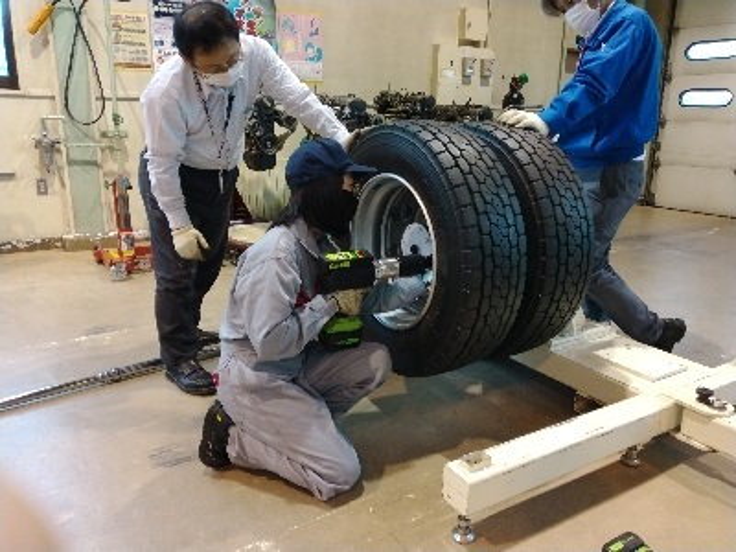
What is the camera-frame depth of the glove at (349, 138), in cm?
236.0
